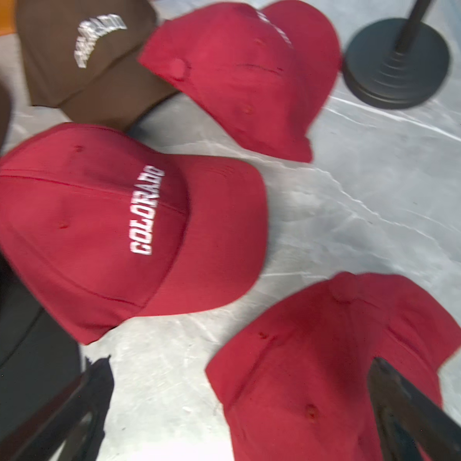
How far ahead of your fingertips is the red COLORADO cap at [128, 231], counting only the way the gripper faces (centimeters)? 13 cm
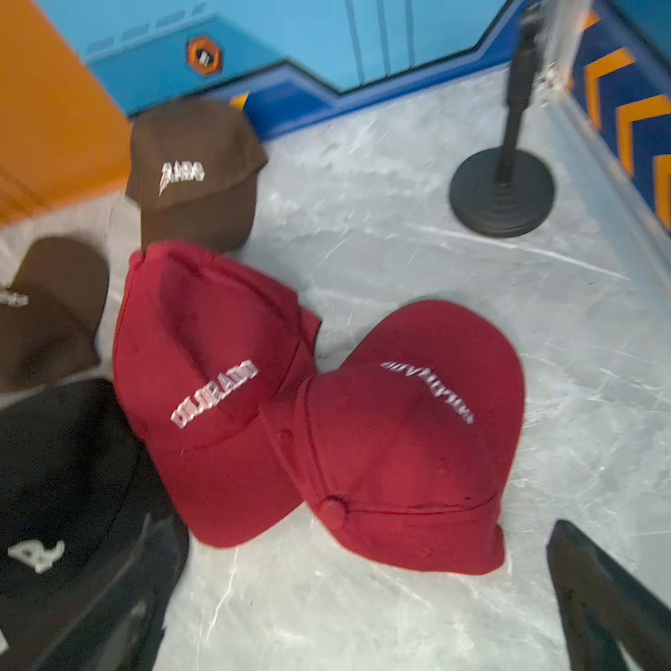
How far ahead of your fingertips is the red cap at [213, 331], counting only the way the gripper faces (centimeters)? 22 cm
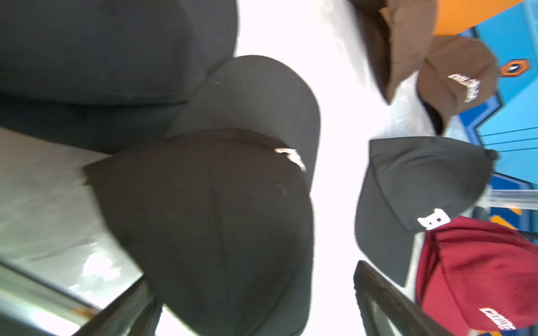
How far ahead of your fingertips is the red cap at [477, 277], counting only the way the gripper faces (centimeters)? 13 cm
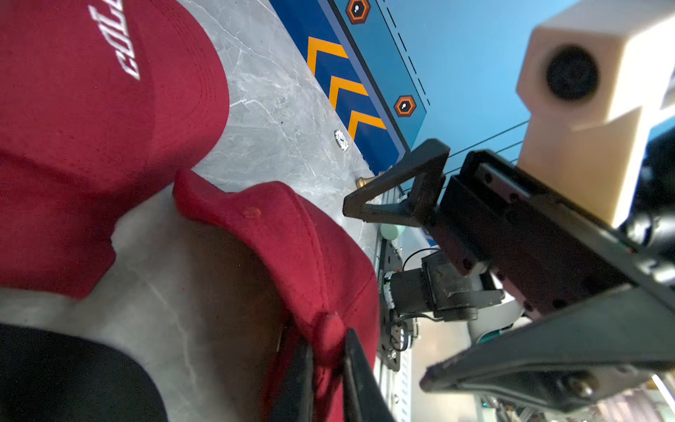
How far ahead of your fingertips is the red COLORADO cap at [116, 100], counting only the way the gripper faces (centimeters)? 6 cm
